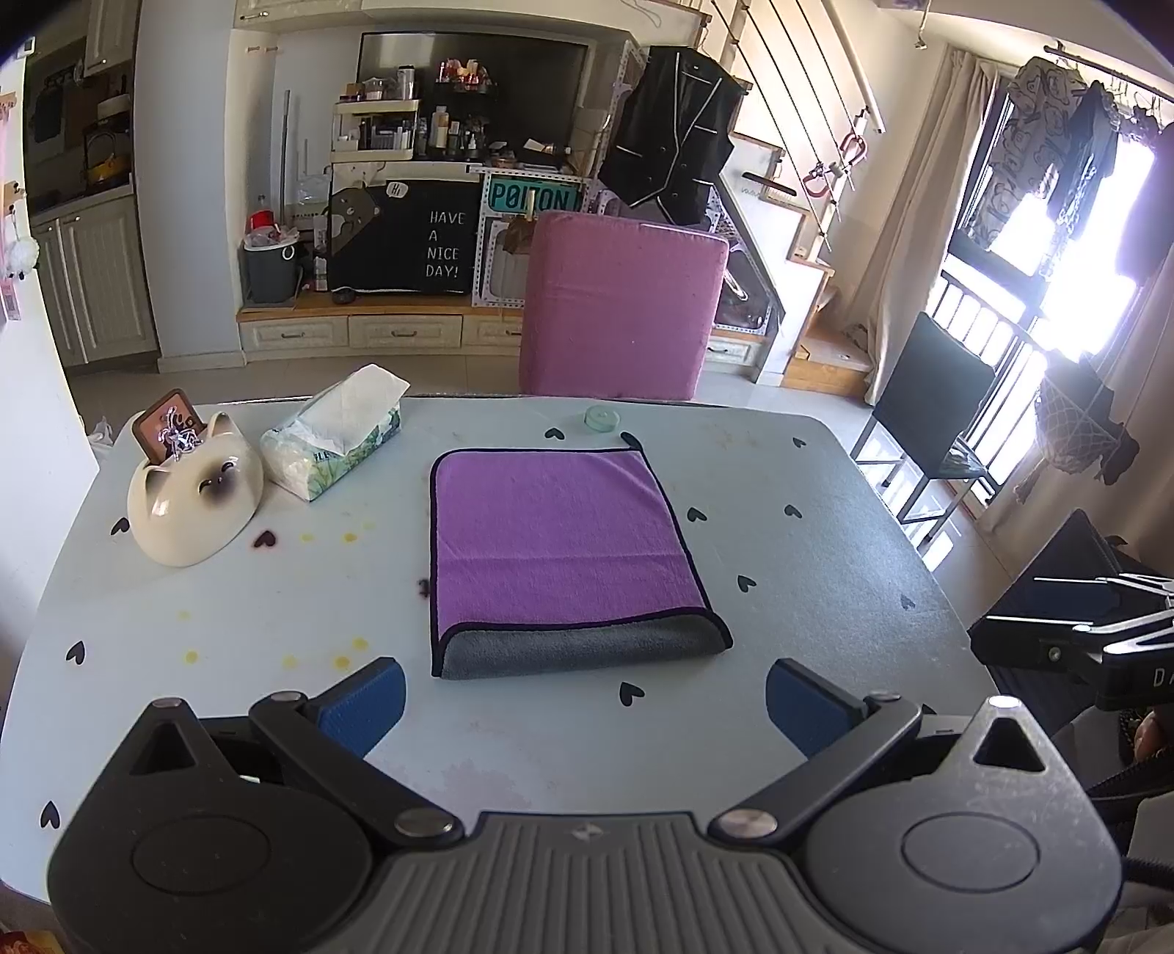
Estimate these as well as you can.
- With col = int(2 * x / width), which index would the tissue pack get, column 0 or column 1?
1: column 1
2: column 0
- 2
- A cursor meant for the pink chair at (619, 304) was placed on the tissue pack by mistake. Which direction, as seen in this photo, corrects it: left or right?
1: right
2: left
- 1
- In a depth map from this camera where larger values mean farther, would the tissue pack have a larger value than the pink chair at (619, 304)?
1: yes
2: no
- 2
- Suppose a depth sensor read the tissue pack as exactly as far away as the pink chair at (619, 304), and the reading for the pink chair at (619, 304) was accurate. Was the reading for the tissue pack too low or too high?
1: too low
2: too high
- 2
